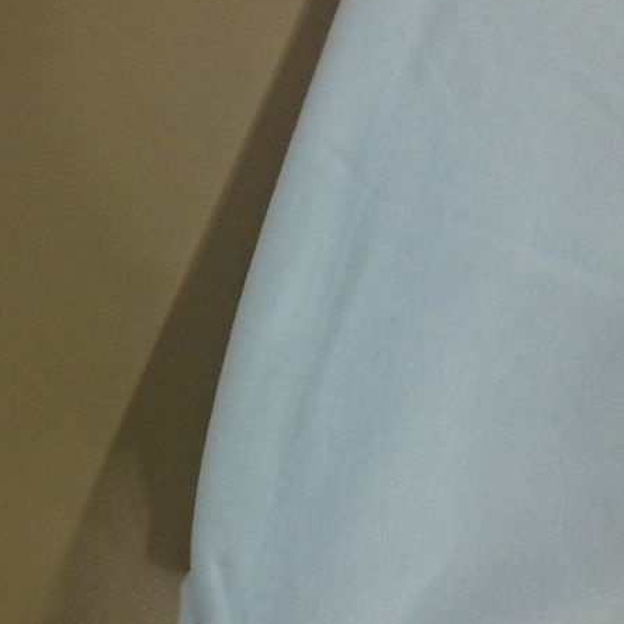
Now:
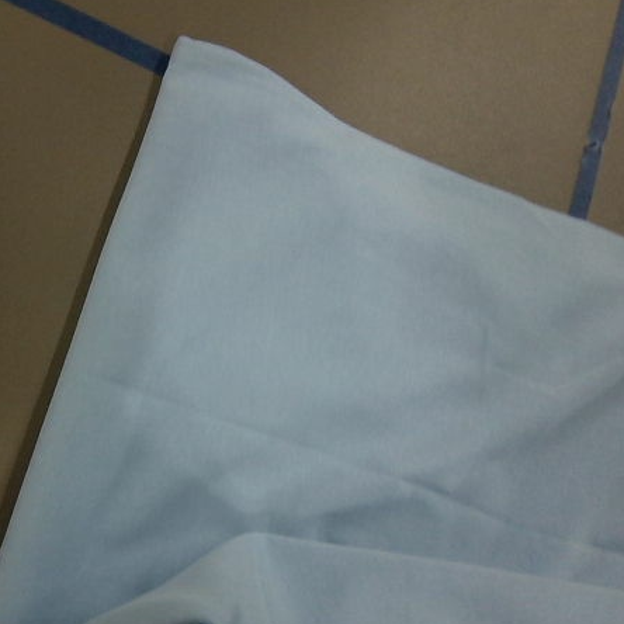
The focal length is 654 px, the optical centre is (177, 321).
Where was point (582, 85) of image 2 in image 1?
out of view
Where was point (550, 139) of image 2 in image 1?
out of view
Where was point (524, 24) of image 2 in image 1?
out of view
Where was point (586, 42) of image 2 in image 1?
out of view
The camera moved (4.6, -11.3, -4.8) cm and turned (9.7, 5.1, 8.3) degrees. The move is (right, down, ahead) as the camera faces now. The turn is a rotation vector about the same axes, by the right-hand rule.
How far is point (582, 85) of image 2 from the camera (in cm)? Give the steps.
Match in image 1: out of view, so can't triangulate
Estimated depth ≈ 31.6 cm
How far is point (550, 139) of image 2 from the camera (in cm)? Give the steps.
Match in image 1: out of view, so can't triangulate
Estimated depth ≈ 30.8 cm
